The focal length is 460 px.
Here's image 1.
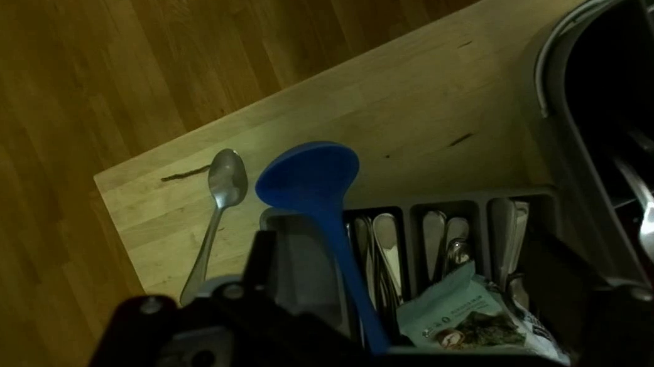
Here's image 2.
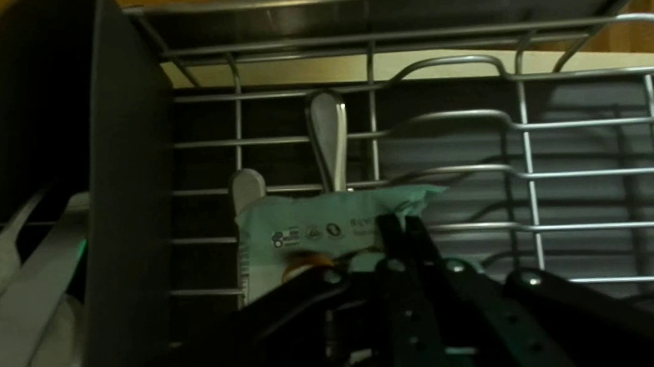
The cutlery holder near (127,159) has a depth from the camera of twenty-one centimetres.
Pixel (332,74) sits thirty-one centimetres from the camera.
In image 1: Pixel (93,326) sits one hundred sixty-six centimetres from the camera.
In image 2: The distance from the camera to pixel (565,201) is twenty-nine centimetres.
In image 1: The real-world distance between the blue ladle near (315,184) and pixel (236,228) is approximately thirteen centimetres.
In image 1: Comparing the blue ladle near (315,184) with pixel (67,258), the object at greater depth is pixel (67,258).
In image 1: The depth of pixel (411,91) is forty-two centimetres.
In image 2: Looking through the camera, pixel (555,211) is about twenty-nine centimetres away.
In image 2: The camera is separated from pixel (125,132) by twenty-one centimetres.
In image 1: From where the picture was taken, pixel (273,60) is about one hundred thirty-seven centimetres away.
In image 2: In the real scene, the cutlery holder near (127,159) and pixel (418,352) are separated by seventeen centimetres, point to point.
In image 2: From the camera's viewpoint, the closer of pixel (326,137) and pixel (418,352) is pixel (418,352).
